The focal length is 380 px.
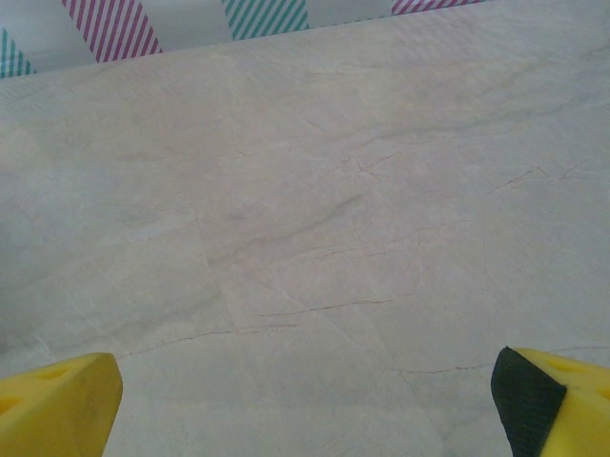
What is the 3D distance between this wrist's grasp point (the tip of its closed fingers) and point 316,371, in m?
0.07

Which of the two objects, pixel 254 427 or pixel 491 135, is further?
pixel 491 135

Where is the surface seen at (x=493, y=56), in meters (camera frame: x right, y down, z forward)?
(0.151, -0.136, 0.292)

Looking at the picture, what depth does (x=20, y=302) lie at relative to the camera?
0.22 meters

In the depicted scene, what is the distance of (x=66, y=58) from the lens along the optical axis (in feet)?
1.48

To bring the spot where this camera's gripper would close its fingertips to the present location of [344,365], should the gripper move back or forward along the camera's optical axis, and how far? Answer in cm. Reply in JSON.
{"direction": "forward", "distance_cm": 6.7}

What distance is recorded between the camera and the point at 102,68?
16.46 inches

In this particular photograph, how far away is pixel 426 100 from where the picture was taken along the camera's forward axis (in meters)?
0.27

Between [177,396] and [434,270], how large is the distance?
131 mm

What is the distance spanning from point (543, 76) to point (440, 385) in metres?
0.24

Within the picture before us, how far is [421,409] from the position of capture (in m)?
0.14

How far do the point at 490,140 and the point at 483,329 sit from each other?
129 millimetres

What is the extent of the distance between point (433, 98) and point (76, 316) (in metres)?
0.27

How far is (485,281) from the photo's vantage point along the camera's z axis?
0.17 m

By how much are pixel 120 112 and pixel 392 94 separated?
0.24m

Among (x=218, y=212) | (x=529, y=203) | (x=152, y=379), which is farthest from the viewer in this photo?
(x=218, y=212)

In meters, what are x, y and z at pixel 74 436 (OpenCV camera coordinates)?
(-0.047, 0.043, 0.077)

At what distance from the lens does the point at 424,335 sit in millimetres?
161

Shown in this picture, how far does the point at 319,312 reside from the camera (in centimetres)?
17.8

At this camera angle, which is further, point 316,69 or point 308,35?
point 308,35

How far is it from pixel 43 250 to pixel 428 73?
30.5cm

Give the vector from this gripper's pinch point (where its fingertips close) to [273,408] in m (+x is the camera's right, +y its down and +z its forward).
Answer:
(-0.013, 0.039, 0.061)

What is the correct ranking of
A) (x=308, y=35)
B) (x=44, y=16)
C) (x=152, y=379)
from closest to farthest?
(x=152, y=379)
(x=308, y=35)
(x=44, y=16)

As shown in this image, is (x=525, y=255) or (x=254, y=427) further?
(x=525, y=255)

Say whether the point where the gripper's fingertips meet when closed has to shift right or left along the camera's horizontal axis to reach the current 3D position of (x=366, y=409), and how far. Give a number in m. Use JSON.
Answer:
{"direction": "right", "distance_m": 0.025}

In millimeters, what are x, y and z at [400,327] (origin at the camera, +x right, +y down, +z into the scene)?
(44, 43, 166)

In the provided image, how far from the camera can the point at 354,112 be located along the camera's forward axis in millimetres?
276
